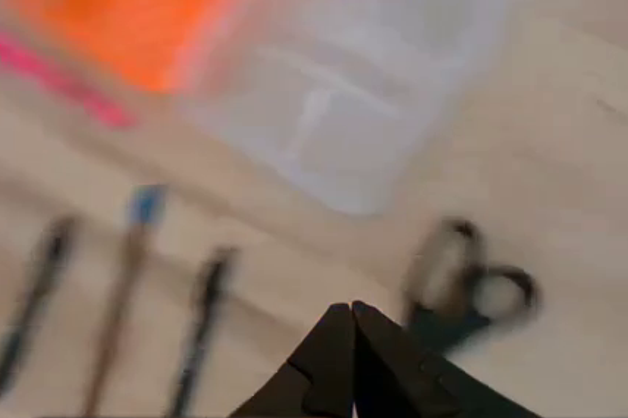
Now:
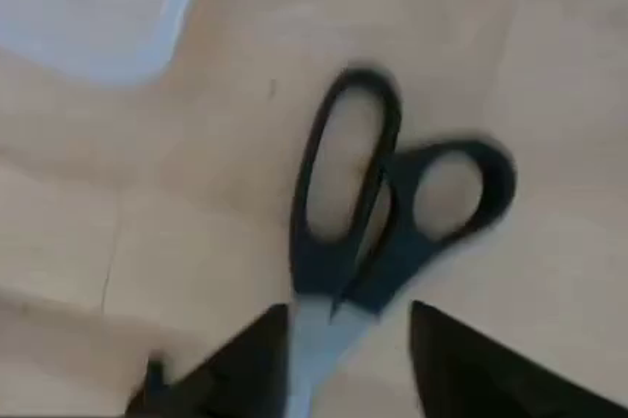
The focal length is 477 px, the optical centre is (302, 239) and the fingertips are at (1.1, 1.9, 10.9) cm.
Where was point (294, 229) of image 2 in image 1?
[411, 298]
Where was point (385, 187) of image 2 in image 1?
[463, 286]
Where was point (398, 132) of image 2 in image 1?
[482, 258]
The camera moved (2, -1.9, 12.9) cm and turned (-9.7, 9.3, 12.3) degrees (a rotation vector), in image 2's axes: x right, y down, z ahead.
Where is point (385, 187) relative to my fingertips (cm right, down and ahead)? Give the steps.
Match in image 1: (463, 286)
Lens distortion: small
With the camera's turn undone = (463, 286) rotated by (9.7, -9.3, -12.3) degrees = (379, 179)
Disparity in y = 179 - 187 = -8 px, too small to triangulate
Estimated depth: about 15.8 cm
Right of the camera = (x - centre x) * depth / focal length = (385 - 302) * 15.8 / 477 = 2.7 cm
Down from the camera = (y - centre y) * depth / focal length = (187 - 239) * 15.8 / 477 = -1.7 cm
Offset = (right, down, depth) - fingertips = (2.7, -1.7, 15.8) - (1.1, 1.9, 10.9) = (1.6, -3.6, 4.9) cm
Is that point where the fingertips would close? no
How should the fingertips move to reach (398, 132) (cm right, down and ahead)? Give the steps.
Match in image 1: (482, 258)
Lens distortion: small, but the point shifts too little to triangulate reliably
Estimated depth: about 15.5 cm
Right of the camera = (x - centre x) * depth / focal length = (398 - 302) * 15.5 / 477 = 3.1 cm
Down from the camera = (y - centre y) * depth / focal length = (132 - 239) * 15.5 / 477 = -3.5 cm
Offset = (right, down, depth) - fingertips = (3.1, -3.5, 15.5) - (1.1, 1.9, 10.9) = (2.0, -5.4, 4.6) cm
Is that point where the fingertips would close? no
